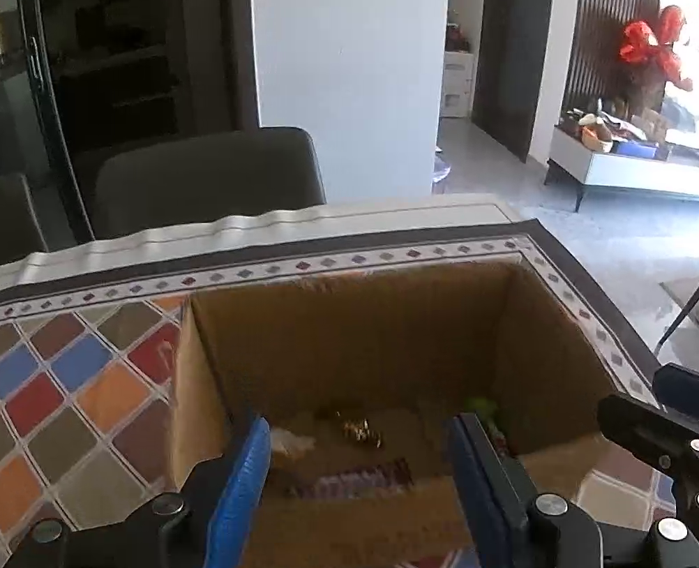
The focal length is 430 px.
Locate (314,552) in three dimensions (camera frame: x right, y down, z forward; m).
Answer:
(-0.020, 0.148, 0.203)

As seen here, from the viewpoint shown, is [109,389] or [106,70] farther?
[106,70]

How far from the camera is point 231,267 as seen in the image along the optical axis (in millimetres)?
538

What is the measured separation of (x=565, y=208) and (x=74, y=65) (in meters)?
3.55

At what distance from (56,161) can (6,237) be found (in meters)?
0.81

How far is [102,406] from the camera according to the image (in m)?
0.36

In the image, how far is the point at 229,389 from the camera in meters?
0.31

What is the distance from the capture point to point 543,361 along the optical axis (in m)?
0.27

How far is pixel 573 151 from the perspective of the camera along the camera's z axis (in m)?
2.09

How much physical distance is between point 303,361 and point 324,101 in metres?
1.17

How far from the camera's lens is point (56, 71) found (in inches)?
95.68

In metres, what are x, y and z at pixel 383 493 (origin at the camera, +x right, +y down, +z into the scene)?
(0.013, 0.084, 0.158)

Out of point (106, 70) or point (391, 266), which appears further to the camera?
point (106, 70)

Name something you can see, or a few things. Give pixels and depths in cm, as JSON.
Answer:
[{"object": "cardboard box", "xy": [399, 329], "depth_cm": 30.1}]

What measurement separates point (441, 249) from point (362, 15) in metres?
0.95

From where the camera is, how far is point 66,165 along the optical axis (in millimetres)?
1272

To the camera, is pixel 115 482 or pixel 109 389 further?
pixel 109 389

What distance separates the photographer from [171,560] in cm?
5.9
